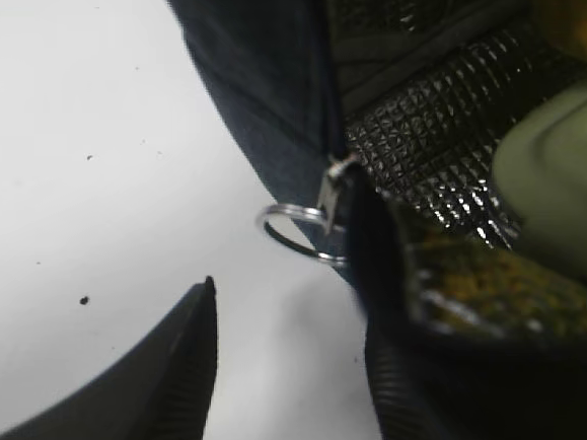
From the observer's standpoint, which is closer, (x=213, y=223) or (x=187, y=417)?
(x=187, y=417)

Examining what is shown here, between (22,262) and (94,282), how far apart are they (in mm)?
35

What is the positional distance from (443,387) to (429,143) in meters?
0.144

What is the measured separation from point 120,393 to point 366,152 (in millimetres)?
152

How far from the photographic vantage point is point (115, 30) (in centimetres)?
24.8

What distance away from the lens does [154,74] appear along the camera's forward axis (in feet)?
0.775

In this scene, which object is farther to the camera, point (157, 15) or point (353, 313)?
point (157, 15)

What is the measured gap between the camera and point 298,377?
0.596 feet

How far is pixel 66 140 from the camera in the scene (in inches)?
9.09

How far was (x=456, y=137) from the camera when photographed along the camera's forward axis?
20.3 centimetres

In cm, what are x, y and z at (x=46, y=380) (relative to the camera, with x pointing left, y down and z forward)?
(9.4, 6.1, 19.3)

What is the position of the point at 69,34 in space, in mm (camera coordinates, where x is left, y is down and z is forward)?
(113, -93, 251)

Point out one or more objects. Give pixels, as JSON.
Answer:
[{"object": "lunch box", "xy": [563, 180]}]

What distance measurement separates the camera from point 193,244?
20.4 cm

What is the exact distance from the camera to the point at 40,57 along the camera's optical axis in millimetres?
249

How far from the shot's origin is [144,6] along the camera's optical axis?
0.822 feet

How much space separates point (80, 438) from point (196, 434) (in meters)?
0.041
